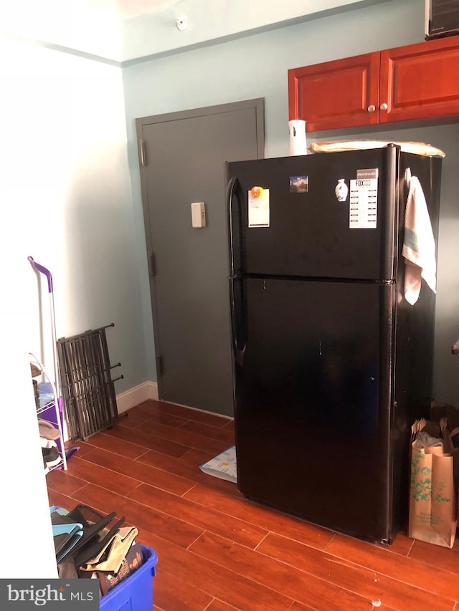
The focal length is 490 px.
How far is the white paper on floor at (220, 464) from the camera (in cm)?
280.3
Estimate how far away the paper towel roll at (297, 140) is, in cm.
222.9
